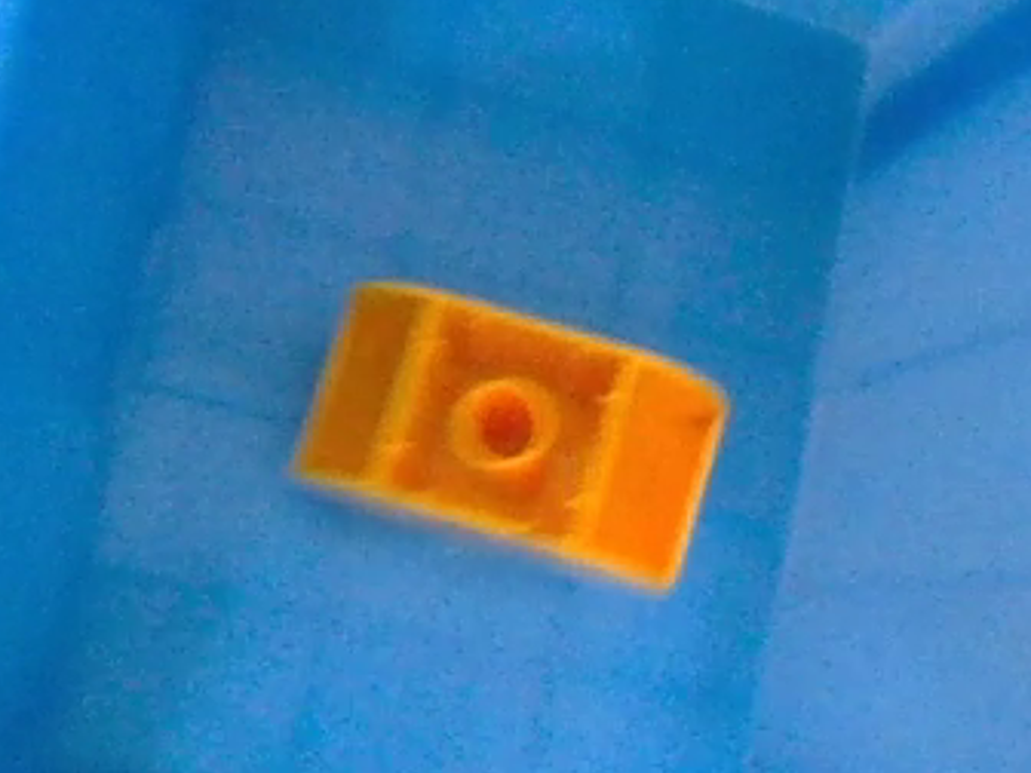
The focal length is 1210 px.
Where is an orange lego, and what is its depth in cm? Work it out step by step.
Position in the image: (467, 412)
Edge pixels: (326, 370), (704, 487)
Apparent size = √((704 - 326)² + (487 - 370)²) = 396 px
Physical size ≈ 6.3 cm
Depth = focal length × physical size / apparent size = 1210 × 6.3 / 396 = 19.2 cm
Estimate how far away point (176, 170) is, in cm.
20.8
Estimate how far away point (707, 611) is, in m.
0.229
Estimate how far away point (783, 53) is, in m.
0.238
